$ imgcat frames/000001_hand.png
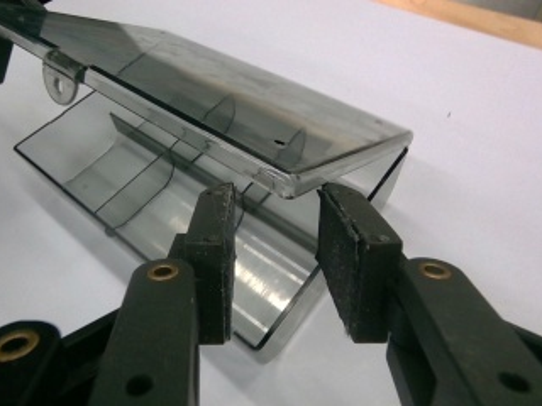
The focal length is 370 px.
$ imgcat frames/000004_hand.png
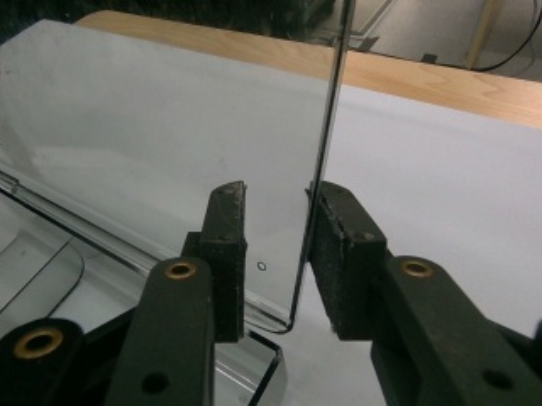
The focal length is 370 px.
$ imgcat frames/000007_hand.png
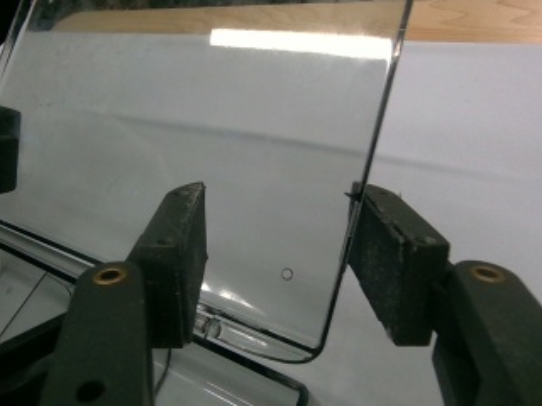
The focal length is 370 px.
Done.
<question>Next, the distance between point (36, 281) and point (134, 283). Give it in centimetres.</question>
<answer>about 14.9 cm</answer>
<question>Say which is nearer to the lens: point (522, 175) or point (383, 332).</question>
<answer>point (383, 332)</answer>
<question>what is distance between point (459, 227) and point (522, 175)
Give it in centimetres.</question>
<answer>about 3.5 cm</answer>
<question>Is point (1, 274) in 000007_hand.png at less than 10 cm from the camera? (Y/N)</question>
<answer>N</answer>
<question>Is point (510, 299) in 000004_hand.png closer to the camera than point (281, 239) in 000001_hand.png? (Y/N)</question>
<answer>Y</answer>
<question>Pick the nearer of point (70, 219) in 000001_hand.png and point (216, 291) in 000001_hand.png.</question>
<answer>point (216, 291) in 000001_hand.png</answer>
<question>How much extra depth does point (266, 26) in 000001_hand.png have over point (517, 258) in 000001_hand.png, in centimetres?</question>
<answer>about 14.6 cm</answer>
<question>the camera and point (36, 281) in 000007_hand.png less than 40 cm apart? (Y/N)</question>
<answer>Y</answer>
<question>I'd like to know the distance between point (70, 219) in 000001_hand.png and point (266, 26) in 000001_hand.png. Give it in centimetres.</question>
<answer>about 24.2 cm</answer>
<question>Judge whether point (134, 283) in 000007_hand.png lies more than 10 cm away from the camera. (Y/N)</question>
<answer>N</answer>
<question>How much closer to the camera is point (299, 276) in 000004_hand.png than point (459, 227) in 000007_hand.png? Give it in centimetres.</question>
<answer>4.9 cm</answer>
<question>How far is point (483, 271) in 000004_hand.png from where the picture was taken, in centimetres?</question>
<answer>about 17.1 cm</answer>
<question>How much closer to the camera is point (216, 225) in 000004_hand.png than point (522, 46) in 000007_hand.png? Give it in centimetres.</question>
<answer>11.1 cm</answer>
